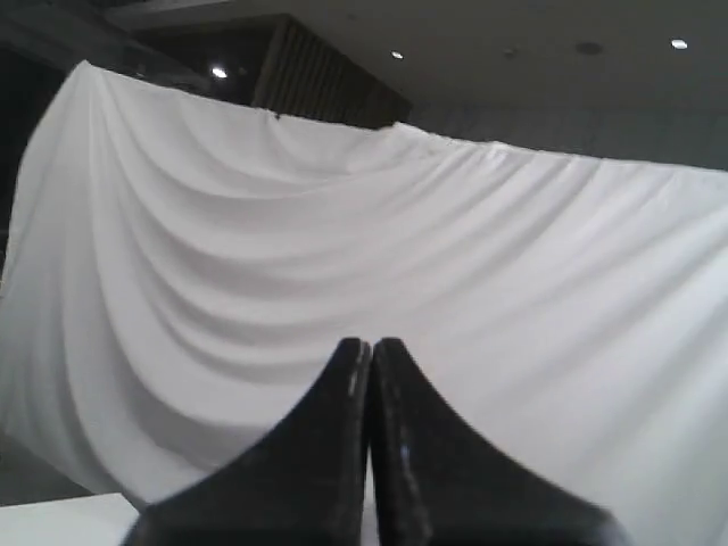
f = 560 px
Is the backdrop located at [511, 284] set back farther from the camera than the point at [102, 155]?
Answer:
nope
Is the point at [209, 35] set back farther from the camera than the point at [278, 283]?
Answer:
yep
Is the point at [564, 73] set back farther from the camera than the point at [48, 204]?
Answer:
yep
Is the point at [262, 76] set back farther from the camera than the point at [551, 237]?
Answer:
yep
